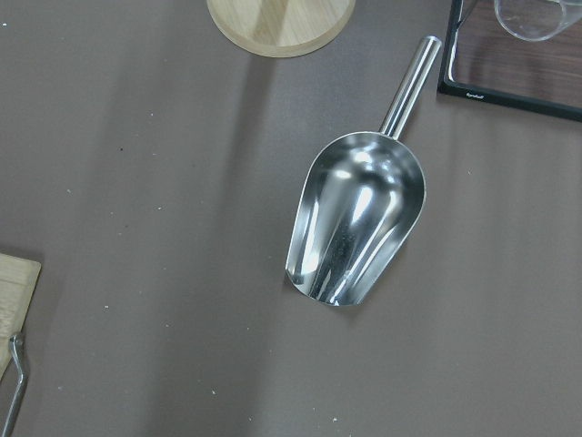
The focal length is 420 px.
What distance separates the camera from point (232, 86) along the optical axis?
40.5 cm

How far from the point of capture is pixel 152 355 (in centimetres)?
35.6

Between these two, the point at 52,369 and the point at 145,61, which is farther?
the point at 145,61

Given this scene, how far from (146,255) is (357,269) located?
0.185 metres

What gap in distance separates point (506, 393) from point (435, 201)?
172 mm

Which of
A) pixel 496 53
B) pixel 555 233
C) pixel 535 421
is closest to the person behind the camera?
pixel 535 421

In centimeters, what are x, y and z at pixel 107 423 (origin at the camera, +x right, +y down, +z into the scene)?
(-15.2, 17.0, 34.5)

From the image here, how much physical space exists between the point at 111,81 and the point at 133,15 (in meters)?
0.073

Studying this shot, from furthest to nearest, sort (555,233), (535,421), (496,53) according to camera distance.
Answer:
1. (496,53)
2. (555,233)
3. (535,421)

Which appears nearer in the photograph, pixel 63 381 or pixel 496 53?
pixel 63 381

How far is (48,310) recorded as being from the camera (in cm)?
36.3

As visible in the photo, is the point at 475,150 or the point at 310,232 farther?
the point at 475,150

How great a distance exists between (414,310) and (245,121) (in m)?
0.230

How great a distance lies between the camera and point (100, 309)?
0.363 meters

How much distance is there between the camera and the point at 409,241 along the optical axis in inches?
14.78

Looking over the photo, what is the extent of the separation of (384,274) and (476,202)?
4.25 inches

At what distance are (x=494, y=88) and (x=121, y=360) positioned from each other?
41.7 centimetres

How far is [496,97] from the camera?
0.396m

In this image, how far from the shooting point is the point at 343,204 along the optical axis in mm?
358

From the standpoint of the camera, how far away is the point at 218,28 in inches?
16.41

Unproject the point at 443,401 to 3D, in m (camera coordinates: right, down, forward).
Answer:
(0.125, 0.153, 0.349)

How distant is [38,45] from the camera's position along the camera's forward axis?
0.414 m

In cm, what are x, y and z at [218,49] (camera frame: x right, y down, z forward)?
(-7.2, -16.4, 41.3)
